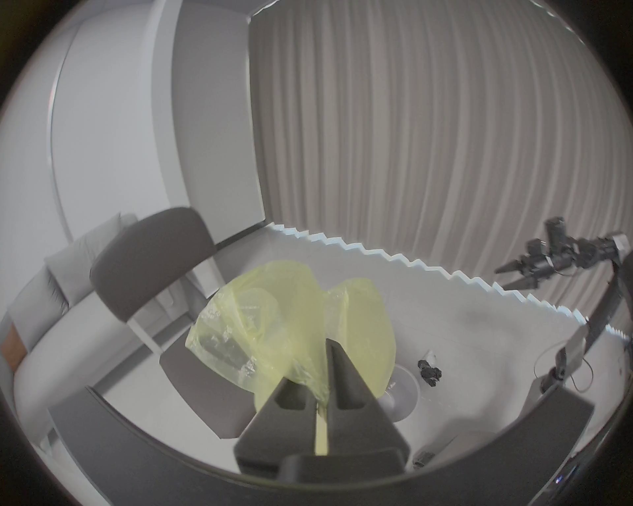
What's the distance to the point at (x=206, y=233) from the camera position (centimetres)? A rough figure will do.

roughly 52 centimetres

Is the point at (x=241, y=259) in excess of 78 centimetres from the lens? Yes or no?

yes

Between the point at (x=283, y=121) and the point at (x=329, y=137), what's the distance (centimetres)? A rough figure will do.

roughly 57 centimetres

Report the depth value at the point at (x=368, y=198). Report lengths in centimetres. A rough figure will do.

roughly 141 centimetres

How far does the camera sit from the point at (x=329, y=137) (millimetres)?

roughly 1316 millimetres

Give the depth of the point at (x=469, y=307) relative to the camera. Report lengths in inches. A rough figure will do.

roughly 38 inches

